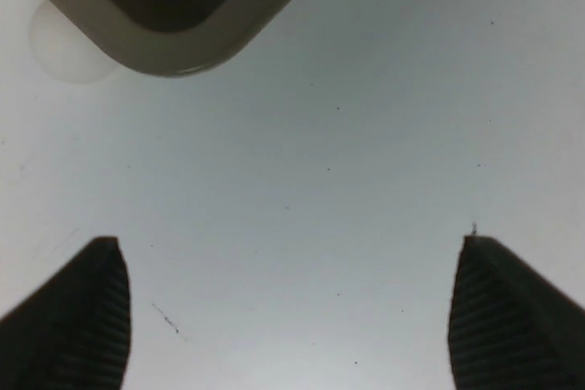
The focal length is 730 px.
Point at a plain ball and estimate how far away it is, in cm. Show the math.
Pixel: (72, 59)
Edges: (31, 21), (95, 80)
Size in pixels = sqrt((95 - 31)**2 + (80 - 21)**2) = 87 px
True size ~ 4.0 cm
Depth = focal length * true size / size in pixels = 730 * 4.0 / 87 = 33.6 cm
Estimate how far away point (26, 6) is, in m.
0.34
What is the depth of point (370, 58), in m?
0.32
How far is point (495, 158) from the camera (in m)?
0.31
